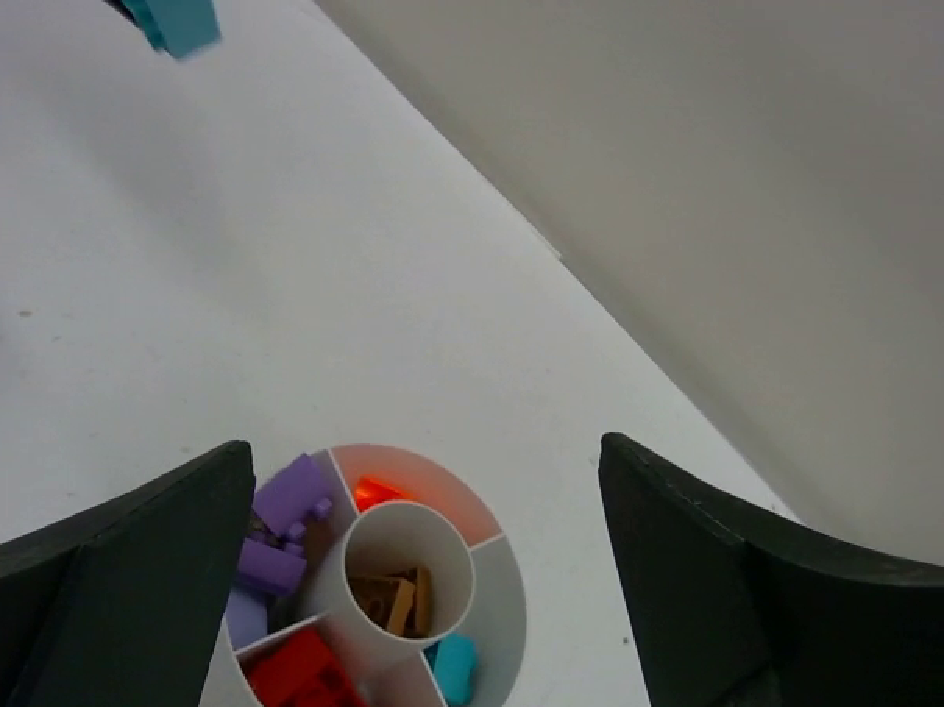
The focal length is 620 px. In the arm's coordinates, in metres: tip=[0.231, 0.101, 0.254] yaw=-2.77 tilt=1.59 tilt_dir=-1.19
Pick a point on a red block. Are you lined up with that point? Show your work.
Red block: pixel (300, 684)
Where the gripper would land if it went straight down: (271, 629)
Offset right in the image ≈ 0.018 m
Offset up in the image ≈ -0.015 m
Image right, in the arm's axes = (cos(yaw), sin(yaw)) = (cos(-2.77), sin(-2.77)) = (-0.932, -0.363)
Image up, in the arm's axes = (-sin(yaw), cos(yaw)) = (0.363, -0.932)
Move = offset right × image right + offset up × image up = 0.018 × (-0.932, -0.363) + (-0.015) × (0.363, -0.932) = (-0.022, 0.007) m
Goal = tip + move = (0.231, 0.101) + (-0.022, 0.007) = (0.209, 0.108) m
Distance to move = √((-0.022)² + 0.007²) = 0.023 m
Lined up (within 0.02 m)? 0.023 ≥ 0.02, so no
